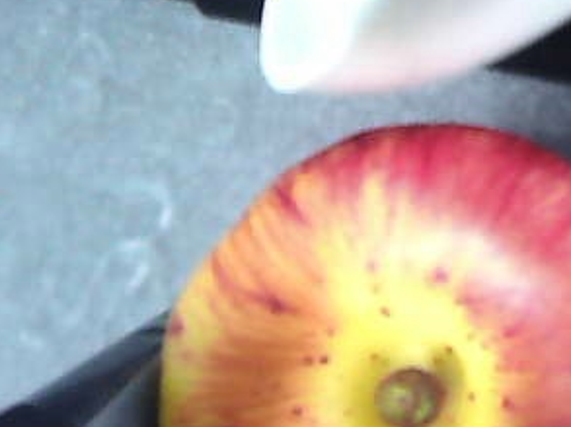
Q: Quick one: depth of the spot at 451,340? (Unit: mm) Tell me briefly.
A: The spot at 451,340 appears at a camera distance of 101mm.
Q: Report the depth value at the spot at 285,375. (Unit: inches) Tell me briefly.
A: Looking through the camera, the spot at 285,375 is about 4.1in away.
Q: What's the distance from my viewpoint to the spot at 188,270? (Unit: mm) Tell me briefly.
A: From where the picture was taken, the spot at 188,270 is about 182mm away.
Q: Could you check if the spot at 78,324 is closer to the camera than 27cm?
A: Yes
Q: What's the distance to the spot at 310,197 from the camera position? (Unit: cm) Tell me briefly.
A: In this image, the depth of the spot at 310,197 is roughly 10.8cm.
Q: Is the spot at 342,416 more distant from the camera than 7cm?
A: Yes
